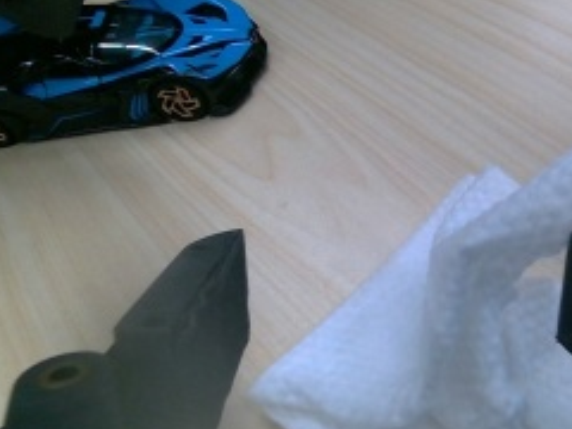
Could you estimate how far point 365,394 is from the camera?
126 millimetres

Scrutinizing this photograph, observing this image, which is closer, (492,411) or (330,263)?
(492,411)

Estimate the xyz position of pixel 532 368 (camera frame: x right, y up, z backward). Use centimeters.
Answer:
(6.6, -4.1, -12.9)

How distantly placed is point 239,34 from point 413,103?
81mm

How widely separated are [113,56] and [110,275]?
0.095m

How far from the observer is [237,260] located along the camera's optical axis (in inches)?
3.67

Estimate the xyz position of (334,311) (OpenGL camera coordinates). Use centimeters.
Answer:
(1.4, -2.8, -14.7)

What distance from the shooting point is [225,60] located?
0.726 ft

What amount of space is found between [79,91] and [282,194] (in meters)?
0.098

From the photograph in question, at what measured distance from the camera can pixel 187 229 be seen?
0.641 feet

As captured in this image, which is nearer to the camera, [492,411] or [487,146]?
[492,411]

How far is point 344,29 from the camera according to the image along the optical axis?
24.3cm

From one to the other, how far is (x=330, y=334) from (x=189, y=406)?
75 millimetres

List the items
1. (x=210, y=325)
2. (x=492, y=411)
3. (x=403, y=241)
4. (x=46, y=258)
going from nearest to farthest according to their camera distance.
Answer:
(x=210, y=325) → (x=492, y=411) → (x=403, y=241) → (x=46, y=258)

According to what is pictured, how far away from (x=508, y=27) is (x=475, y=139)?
0.068 metres

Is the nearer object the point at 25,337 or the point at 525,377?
the point at 525,377

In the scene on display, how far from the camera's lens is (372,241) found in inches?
6.76

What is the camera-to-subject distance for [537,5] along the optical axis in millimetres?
220

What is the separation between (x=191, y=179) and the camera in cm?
21.1

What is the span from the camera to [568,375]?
123 mm

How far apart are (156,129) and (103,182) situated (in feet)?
0.104

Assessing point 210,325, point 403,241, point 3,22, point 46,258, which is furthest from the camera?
point 3,22

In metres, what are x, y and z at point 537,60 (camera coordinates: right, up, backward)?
(0.103, 0.063, -0.201)
